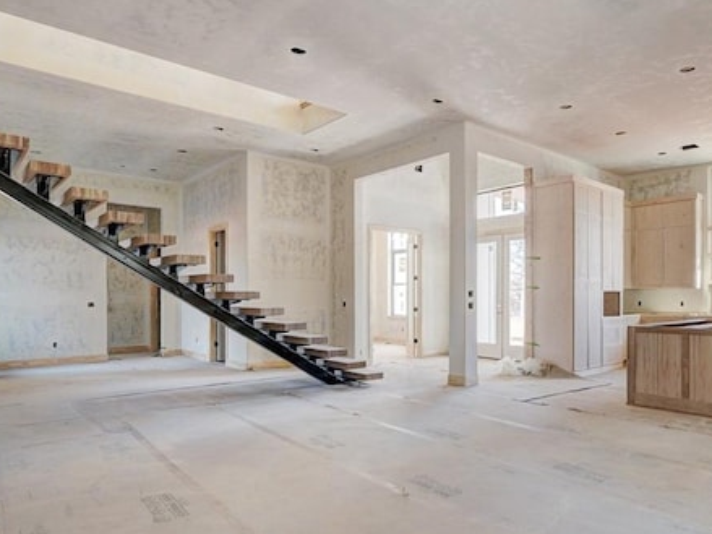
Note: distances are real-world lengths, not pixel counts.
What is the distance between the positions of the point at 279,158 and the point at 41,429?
4912mm

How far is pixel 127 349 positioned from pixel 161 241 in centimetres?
624

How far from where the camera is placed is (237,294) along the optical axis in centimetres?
603

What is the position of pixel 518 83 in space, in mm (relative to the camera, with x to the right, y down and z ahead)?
(1627, -1833, 4983)

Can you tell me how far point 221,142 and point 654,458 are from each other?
251 inches

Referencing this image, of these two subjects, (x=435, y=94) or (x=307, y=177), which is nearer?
(x=435, y=94)

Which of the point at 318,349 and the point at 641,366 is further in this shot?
the point at 318,349

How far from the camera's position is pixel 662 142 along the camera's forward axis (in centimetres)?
685

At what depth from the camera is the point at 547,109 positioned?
18.7ft

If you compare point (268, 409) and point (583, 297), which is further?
point (583, 297)

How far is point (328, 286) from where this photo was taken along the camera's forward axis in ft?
27.9

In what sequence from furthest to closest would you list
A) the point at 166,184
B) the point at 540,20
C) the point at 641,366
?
the point at 166,184, the point at 641,366, the point at 540,20

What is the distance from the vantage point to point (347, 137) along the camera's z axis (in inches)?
274

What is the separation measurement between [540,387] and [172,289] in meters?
4.44

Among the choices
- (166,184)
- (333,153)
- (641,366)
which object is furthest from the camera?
(166,184)

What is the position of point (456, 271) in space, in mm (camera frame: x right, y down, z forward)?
(1250, 58, 6227)

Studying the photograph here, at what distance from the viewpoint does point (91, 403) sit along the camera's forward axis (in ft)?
18.3

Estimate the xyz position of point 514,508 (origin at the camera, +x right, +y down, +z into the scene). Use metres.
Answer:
(0.84, 1.28, 2.66)

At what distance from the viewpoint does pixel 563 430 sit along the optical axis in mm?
4114

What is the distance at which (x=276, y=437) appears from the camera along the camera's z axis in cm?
411

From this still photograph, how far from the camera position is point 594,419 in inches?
176

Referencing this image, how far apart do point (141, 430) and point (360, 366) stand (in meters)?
2.50

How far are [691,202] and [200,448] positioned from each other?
26.1ft
